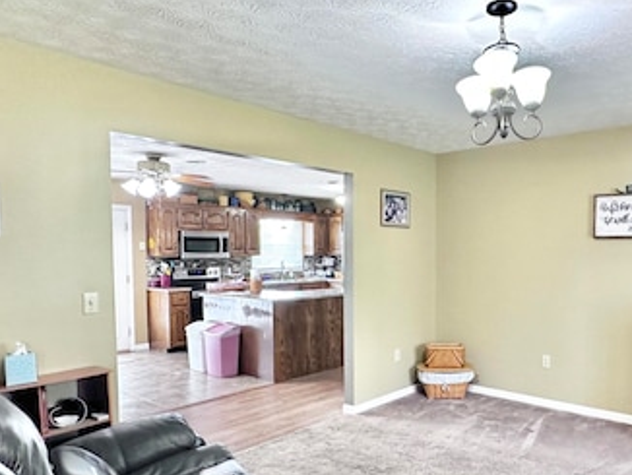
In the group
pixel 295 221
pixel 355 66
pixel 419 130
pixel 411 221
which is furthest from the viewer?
pixel 295 221

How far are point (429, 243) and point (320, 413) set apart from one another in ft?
6.64

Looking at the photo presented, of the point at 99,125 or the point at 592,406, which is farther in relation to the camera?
the point at 592,406

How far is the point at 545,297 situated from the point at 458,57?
2527 mm

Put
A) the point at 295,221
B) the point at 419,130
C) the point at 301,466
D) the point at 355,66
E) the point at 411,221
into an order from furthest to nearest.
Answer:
the point at 295,221, the point at 411,221, the point at 419,130, the point at 301,466, the point at 355,66

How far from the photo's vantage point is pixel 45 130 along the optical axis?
2900 mm

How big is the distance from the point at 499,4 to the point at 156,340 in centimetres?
700

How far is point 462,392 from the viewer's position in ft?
14.5

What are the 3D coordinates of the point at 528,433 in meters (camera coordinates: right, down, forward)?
(1.68, 1.54, 3.42)

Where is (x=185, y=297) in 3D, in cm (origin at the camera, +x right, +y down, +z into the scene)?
(-176, 92, 758)

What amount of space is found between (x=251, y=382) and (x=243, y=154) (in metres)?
2.86

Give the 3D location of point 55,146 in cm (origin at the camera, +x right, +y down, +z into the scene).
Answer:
(-128, -45, 292)

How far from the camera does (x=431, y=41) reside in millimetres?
2304

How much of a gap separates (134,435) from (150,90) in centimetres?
197

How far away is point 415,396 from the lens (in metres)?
4.58

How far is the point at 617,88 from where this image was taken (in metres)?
2.69

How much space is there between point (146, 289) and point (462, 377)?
16.9 feet

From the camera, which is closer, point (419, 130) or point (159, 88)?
point (159, 88)

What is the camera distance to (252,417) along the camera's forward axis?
4280mm

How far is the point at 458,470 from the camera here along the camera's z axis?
2.93 m

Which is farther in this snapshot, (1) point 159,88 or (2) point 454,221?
(2) point 454,221

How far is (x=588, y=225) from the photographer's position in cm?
373

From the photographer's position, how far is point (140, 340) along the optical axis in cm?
779
